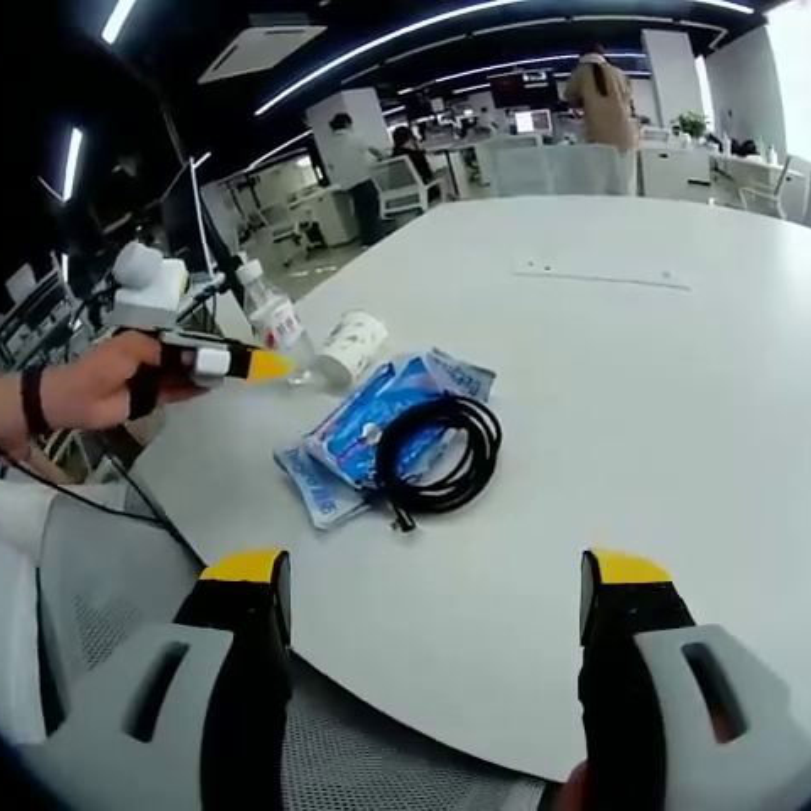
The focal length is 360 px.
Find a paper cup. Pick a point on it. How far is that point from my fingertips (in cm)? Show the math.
Where the fingertips would meet: pixel (454, 541), depth ≈ 12.8 cm
Paper cup: pixel (350, 347), depth ≈ 41.3 cm
Ahead = object depth − fingertip depth = 41.3 − 12.8 = 28.5 cm
Right of the fingertips ≈ -9.9 cm
Down from the fingertips ≈ -11.2 cm
Straight-line distance = √(ahead² + right² + down²) = √(28.5² + (-9.9)² + (-11.2)²) = 32.2 cm
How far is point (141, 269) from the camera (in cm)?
21.5
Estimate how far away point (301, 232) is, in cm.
426.0
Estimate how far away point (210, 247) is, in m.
0.652
